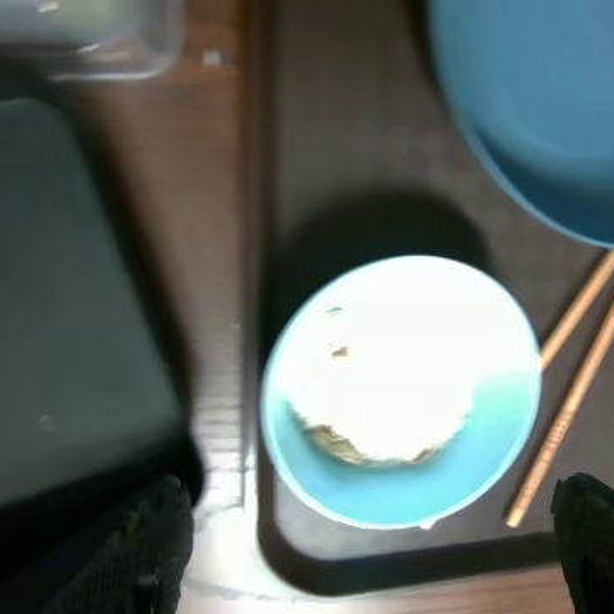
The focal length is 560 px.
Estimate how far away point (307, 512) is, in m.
0.28
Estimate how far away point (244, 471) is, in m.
0.27
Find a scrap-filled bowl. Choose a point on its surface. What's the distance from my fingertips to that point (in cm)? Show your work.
Where the fingertips would meet: at (363, 504), depth: about 9.5 cm
Scrap-filled bowl: at (401, 374), depth: about 26.4 cm
Ahead = object depth - fingertip depth = 26.4 - 9.5 = 16.9 cm
Right of the fingertips: about 1.6 cm
Down from the fingertips: about -0.2 cm
Distance = sqrt(ahead^2 + right^2 + down^2) = sqrt(16.9^2 + 1.6^2 + (-0.2)^2) = 17.0 cm
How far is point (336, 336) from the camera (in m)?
0.25
